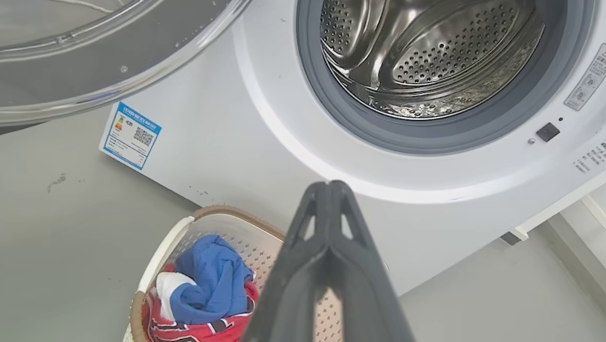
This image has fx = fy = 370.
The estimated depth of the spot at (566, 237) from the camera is 1522 millimeters.
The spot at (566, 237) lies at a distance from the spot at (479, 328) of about 953 millimeters.
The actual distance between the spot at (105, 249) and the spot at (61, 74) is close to 367 millimeters.
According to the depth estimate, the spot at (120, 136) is 592 millimeters from the camera.
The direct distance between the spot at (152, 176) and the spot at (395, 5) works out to 582 millimeters.
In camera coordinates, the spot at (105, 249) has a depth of 556 millimeters.
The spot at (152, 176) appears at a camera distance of 631 millimeters.
